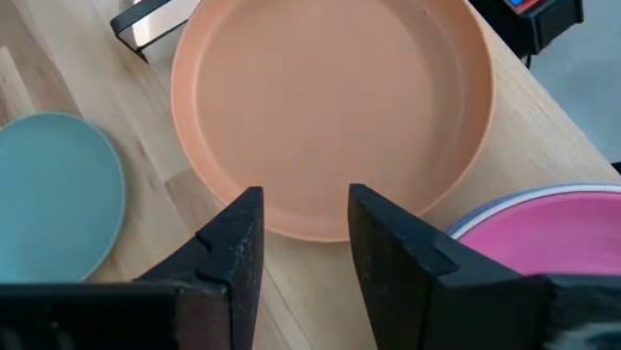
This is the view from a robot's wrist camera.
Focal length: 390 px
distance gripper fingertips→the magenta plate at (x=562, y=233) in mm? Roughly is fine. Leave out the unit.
163
